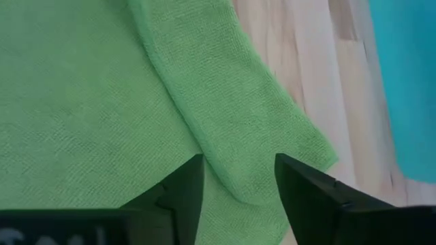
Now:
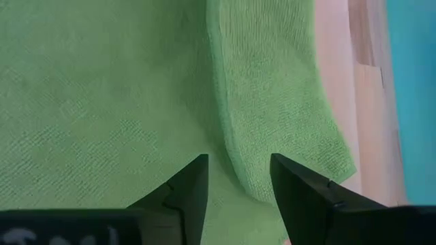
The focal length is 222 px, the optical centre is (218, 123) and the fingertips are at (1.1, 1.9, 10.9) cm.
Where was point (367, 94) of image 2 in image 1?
[351, 69]
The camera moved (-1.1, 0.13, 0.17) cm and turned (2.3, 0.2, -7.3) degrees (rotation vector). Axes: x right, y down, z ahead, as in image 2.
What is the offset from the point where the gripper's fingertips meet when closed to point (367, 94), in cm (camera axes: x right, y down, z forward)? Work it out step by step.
In image 1: (351, 69)
Lens distortion: small
Without the rotation = (351, 69) rotated by (-2.3, -0.2, 7.3) degrees = (354, 95)
Shift in x = 354 - 367 = -13 px
Pixels from centre = 354 - 218 = 136 px
Depth = (focal length * move right - pixels from centre * move ahead) / shift = (222 * (-1.1) - 136 * 0.17) / (-13) = (-244.2 - 23.12) / (-13) = -267.32 / (-13) = 20.6 cm
Right of the camera = (x - centre x) * depth / focal length = (367 - 218) * 20.6 / 222 = 13.8 cm
Down from the camera = (y - centre y) * depth / focal length = (94 - 123) * 20.6 / 222 = -2.7 cm
Offset = (right, down, depth) - fingertips = (13.8, -2.7, 20.6) - (1.1, 1.9, 10.9) = (12.7, -4.6, 9.7) cm
Would closing now pinch that exact spot? no
